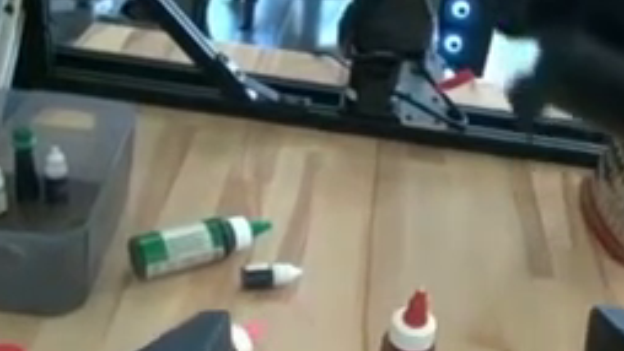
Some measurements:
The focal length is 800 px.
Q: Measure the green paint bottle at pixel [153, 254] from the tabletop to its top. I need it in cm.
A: 3 cm
